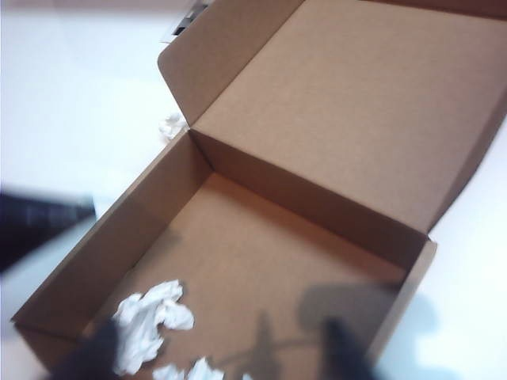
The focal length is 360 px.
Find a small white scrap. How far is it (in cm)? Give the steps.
Position in the image: (139, 313)
Edges: (125, 299), (161, 345)
Span in pixels = sqrt((161 - 125)**2 + (345 - 299)**2) = 58 px
Actual span ~ 4.1 cm
Distance = focal length * actual span / span in pixels = 360 * 4.1 / 58 = 25.4 cm
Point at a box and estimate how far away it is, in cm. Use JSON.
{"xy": [344, 118], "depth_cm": 25.6}
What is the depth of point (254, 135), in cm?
26.9
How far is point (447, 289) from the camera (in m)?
0.238
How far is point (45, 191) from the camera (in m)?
0.387
